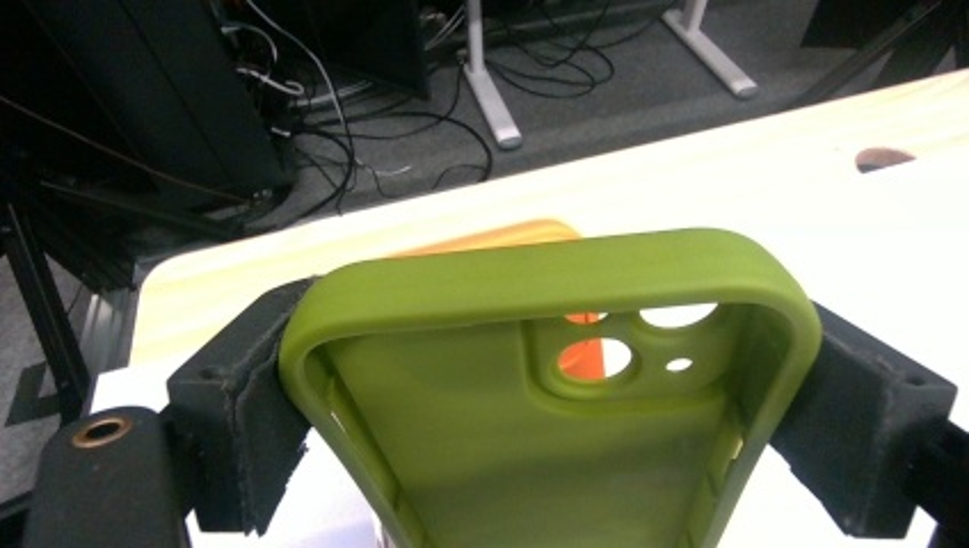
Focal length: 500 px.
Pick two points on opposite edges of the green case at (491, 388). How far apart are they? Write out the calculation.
True size ≈ 7.3 cm
Edges: (286, 388), (796, 388)
Size in pixels = 796 - 286 = 510 px
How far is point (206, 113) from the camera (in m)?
1.100
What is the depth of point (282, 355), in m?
0.069
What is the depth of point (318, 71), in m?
1.543
